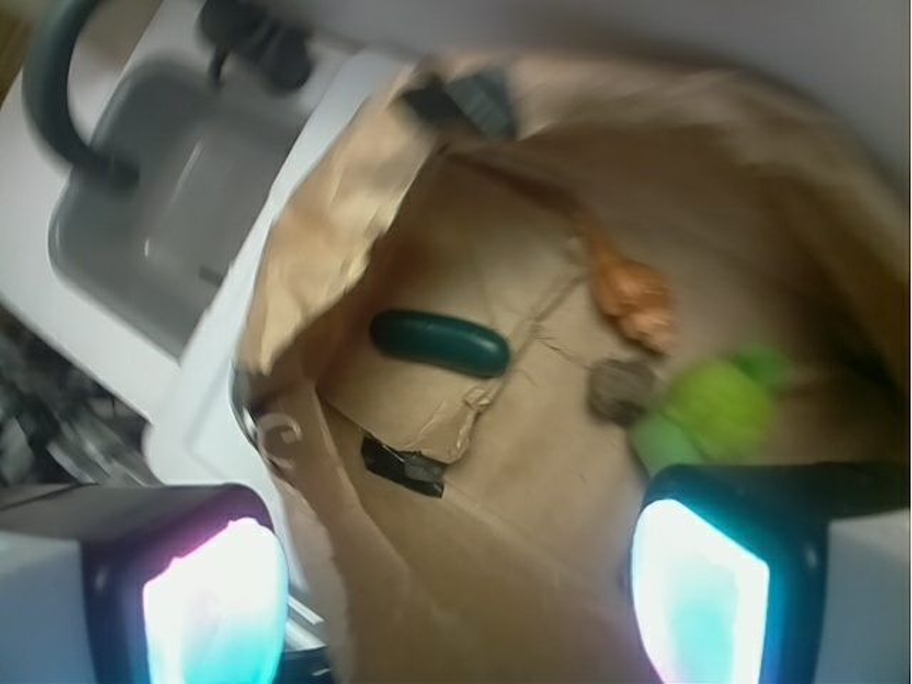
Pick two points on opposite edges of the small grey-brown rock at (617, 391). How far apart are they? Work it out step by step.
Actual span: about 3.0 cm
Opposite edges: (588, 389), (655, 394)
Span in the image = sqrt((655 - 588)^2 + (394 - 389)^2) = 67 px
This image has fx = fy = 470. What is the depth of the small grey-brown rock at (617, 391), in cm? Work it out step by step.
Depth = focal length * actual span / span in the image = 470 * 3.0 / 67 = 21.0 cm
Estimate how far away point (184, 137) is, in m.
0.31
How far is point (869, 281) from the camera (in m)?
0.17
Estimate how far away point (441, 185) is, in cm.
25.7
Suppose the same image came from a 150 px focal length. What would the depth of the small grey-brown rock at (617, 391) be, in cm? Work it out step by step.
Depth = focal length * actual span / span in the image = 150 * 3.0 / 67 = 6.7 cm
